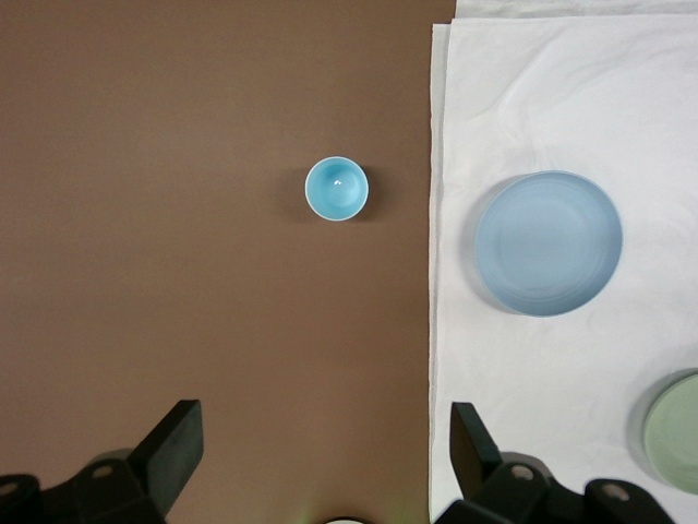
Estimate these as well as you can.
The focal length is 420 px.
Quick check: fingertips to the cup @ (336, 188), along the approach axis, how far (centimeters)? 42.9 cm
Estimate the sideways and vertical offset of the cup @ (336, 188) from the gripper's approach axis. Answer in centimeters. 1.2 cm to the left / 13.2 cm up
